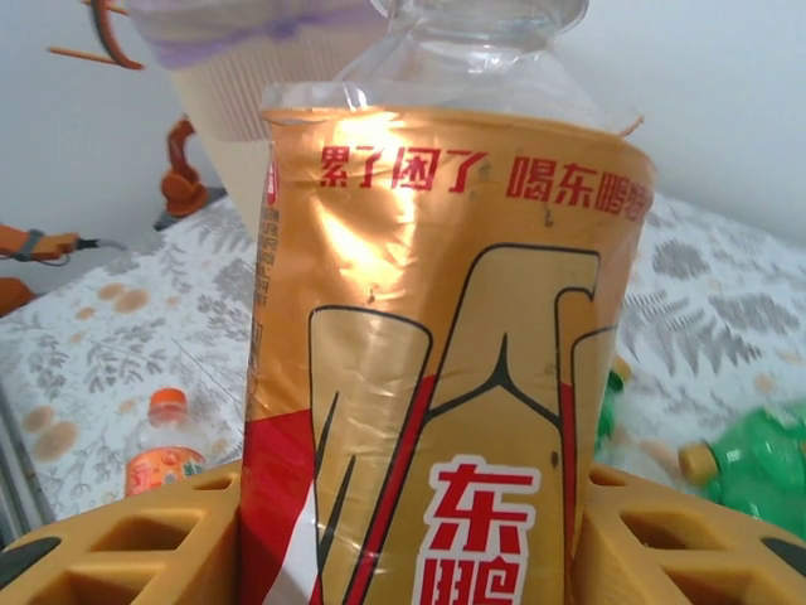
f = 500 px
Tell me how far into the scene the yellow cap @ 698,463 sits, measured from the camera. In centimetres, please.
35.3 centimetres, roughly.

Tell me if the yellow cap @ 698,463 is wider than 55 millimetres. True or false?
false

